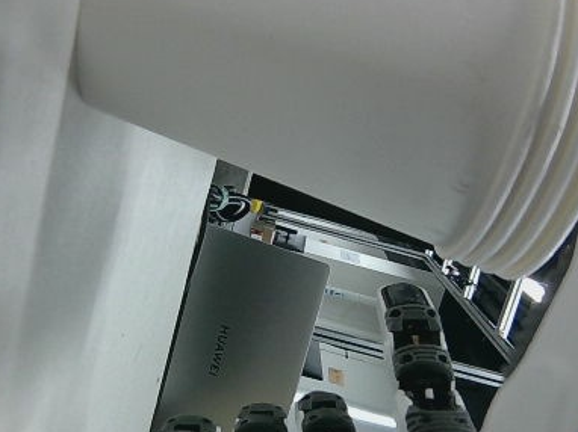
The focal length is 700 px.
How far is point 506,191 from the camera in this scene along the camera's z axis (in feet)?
0.54

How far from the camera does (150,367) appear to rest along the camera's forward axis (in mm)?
461

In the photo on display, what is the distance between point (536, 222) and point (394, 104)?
46 millimetres

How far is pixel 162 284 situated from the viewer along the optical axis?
1.379 ft

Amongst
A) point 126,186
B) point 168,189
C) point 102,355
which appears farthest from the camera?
point 168,189

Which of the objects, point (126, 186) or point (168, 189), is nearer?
point (126, 186)

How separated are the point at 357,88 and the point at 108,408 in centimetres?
24.3

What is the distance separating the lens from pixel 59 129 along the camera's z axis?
0.579 feet

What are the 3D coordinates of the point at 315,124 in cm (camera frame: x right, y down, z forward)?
(0.6, -2.1, 16.8)

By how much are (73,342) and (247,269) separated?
62.3cm

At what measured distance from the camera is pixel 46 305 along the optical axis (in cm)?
20.1

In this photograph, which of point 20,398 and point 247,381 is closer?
point 20,398

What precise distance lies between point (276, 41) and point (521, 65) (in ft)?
0.18

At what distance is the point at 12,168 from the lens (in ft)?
0.50

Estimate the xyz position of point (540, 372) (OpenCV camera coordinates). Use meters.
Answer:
(0.029, 0.018, 0.080)

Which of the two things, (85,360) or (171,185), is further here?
(171,185)

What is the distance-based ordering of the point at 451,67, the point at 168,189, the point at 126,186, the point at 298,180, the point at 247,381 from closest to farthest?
the point at 451,67 → the point at 298,180 → the point at 126,186 → the point at 168,189 → the point at 247,381

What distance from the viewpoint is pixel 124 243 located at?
284mm

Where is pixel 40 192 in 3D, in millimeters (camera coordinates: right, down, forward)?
(-61, -6, 173)

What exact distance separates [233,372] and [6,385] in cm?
71.8

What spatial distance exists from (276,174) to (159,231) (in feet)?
0.60

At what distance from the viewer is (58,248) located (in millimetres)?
199

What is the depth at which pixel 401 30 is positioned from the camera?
15.8 centimetres
